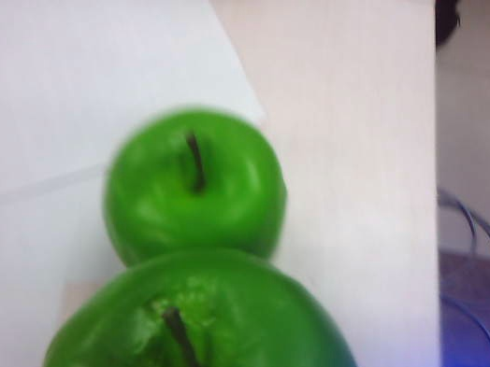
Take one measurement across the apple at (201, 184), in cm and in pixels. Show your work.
True size ≈ 7.1 cm
Endpoints: (106, 190), (282, 179)
Size in the image = √((282 - 106)² + (190 - 179)²) = 176 px
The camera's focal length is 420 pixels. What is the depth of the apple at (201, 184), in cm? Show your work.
Distance from the camera = focal length · true size / size in the image = 420 · 7.1 / 176 = 16.9 cm
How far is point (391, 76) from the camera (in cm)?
28.0
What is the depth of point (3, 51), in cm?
27.1
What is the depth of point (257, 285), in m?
0.096
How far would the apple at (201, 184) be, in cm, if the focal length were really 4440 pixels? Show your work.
Distance from the camera = focal length · true size / size in the image = 4440 · 7.1 / 176 = 179.1 cm
